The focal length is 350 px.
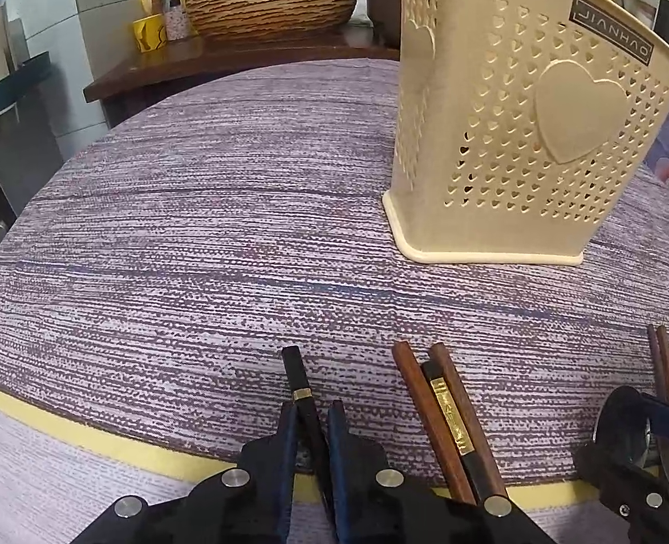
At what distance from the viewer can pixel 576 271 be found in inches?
7.33

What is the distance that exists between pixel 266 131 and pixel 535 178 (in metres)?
0.21

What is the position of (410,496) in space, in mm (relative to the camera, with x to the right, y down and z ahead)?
(18, 48, 64)

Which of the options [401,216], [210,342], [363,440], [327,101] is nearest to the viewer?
[363,440]

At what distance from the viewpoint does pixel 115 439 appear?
10.9 cm

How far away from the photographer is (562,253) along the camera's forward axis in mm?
186

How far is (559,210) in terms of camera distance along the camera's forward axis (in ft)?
0.52

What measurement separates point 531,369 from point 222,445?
5.45 inches

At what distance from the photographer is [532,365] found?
142mm

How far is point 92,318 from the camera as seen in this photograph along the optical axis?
0.15 m

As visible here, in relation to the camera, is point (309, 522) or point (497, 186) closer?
point (309, 522)

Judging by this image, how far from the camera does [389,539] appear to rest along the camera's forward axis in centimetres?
5.6

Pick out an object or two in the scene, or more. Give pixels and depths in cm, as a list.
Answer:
- black chopstick [298,377]: 13.0 cm
- tablecloth [198,225]: 19.4 cm

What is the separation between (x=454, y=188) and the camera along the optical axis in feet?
0.49

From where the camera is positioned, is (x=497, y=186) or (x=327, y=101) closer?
(x=497, y=186)

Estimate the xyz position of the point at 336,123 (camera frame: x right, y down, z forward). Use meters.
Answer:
(0.003, -0.131, 0.289)

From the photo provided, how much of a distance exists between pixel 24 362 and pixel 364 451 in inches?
7.03

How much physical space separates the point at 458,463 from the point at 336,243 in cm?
12.3
